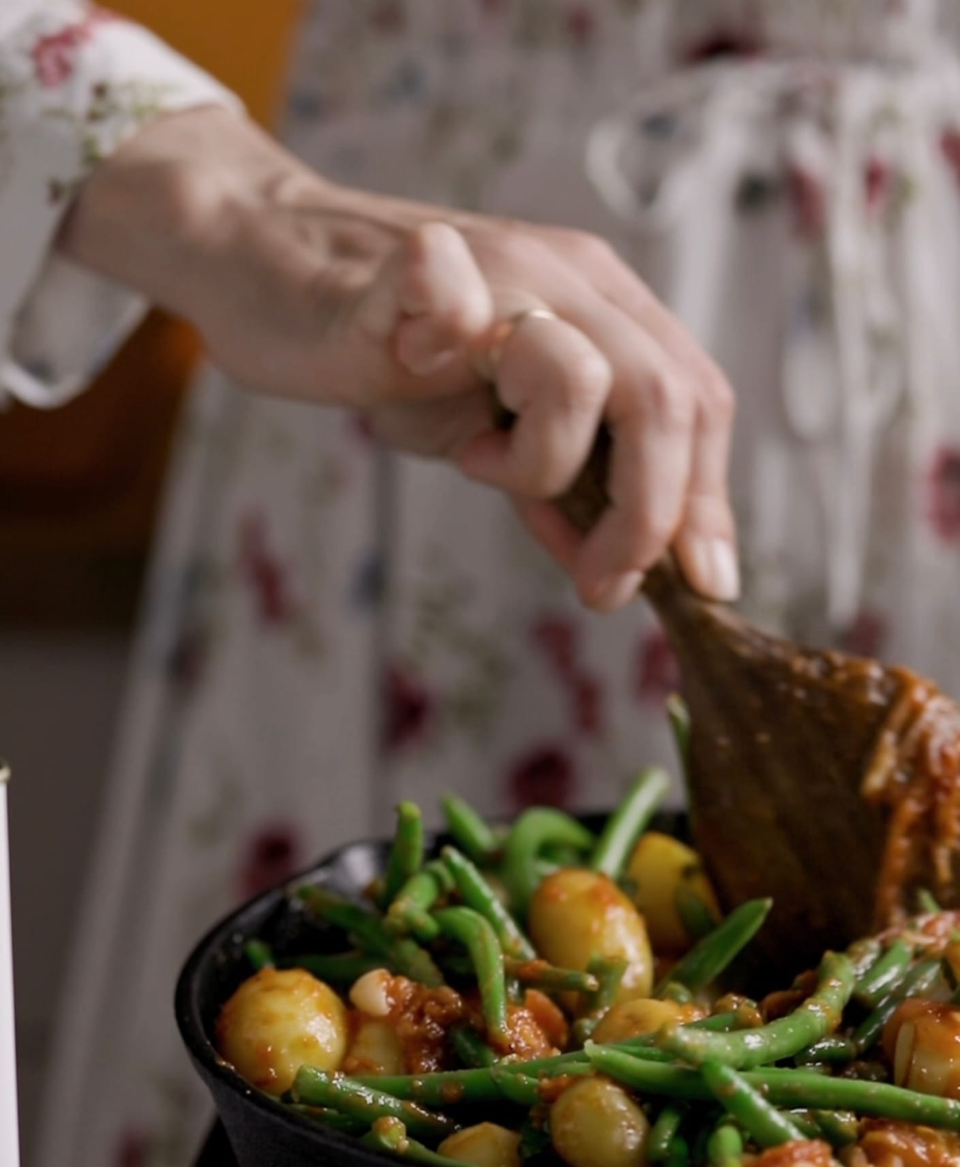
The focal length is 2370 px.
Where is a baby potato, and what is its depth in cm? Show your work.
Location: (281, 1027)
Edges: (217, 1047), (345, 1009)
Apparent size = sqrt((345 - 217)^2 + (1047 - 1009)^2) = 134 px
Actual size: about 2.8 cm
Distance from the camera = focal length * actual size / apparent size = 2370 * 2.8 / 134 = 49.5 cm
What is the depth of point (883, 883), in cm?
53.9
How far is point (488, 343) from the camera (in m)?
0.595
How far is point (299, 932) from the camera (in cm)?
55.2
